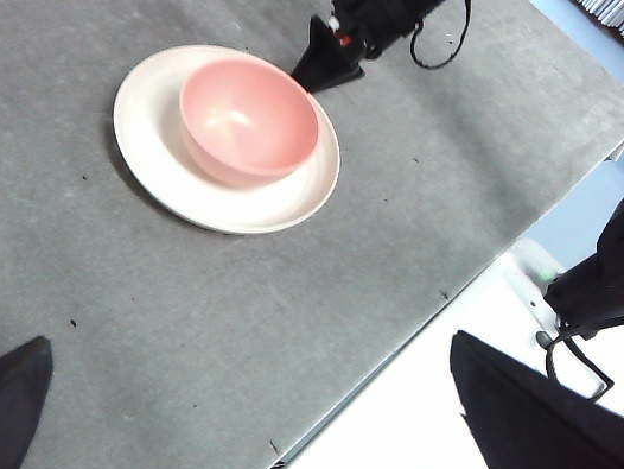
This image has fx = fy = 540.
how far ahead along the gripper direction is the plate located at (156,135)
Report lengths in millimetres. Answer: 357
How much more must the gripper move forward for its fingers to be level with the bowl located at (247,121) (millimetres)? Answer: 395
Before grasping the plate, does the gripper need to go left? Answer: Yes
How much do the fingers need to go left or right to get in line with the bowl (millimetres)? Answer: 7 to the left
